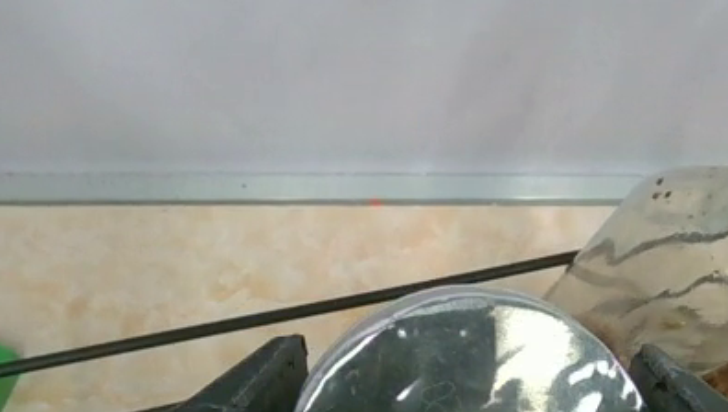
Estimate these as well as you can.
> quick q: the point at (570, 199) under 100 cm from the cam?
yep
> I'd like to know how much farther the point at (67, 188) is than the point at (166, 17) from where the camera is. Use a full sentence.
The point at (67, 188) is more remote from the camera than the point at (166, 17) by 13.1 cm.
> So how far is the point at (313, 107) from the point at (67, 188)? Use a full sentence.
The Euclidean distance from the point at (313, 107) to the point at (67, 188) measures 19.1 cm.
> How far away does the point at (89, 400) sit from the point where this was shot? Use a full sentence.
From where the picture was taken, the point at (89, 400) is about 52.6 cm away.
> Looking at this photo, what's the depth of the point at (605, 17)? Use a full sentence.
The point at (605, 17) is at a depth of 47.5 cm.
